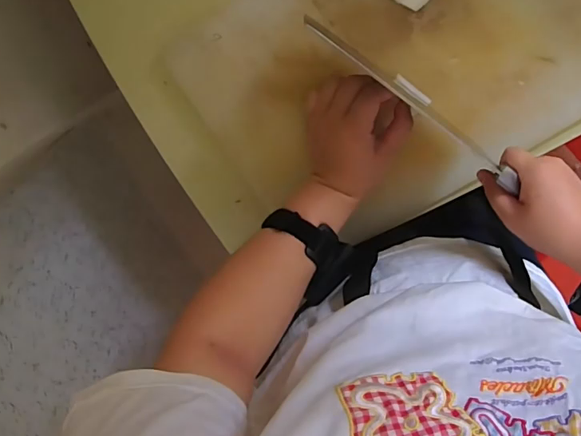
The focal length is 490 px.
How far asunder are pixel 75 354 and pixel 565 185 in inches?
26.85

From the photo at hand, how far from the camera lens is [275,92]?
48.3cm

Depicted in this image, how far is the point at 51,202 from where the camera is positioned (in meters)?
0.767

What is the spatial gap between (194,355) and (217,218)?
0.800 feet

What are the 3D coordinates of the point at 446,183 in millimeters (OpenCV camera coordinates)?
(175, -37, 532)

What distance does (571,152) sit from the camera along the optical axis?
0.923 metres

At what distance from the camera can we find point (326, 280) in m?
0.486

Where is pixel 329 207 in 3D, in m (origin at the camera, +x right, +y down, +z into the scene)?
(0.037, -0.010, 0.457)

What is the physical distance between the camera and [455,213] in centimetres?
54.6

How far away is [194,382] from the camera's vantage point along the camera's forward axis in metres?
0.328

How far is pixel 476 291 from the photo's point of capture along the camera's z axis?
362 mm

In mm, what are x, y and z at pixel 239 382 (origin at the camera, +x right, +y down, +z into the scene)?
(-44, 132, 378)

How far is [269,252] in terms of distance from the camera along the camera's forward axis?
0.421 metres

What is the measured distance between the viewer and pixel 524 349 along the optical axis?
0.295 m
